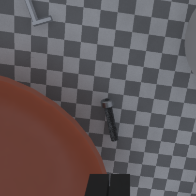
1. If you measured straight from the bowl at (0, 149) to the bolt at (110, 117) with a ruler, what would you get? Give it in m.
Around 0.091 meters.
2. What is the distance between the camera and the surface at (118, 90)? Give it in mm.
Roughly 193 millimeters.
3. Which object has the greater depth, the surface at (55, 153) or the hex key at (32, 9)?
the surface at (55, 153)
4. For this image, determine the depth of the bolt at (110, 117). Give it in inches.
7.6 inches or so.
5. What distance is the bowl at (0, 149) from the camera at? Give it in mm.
215 millimeters, roughly.
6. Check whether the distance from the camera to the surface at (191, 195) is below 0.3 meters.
yep
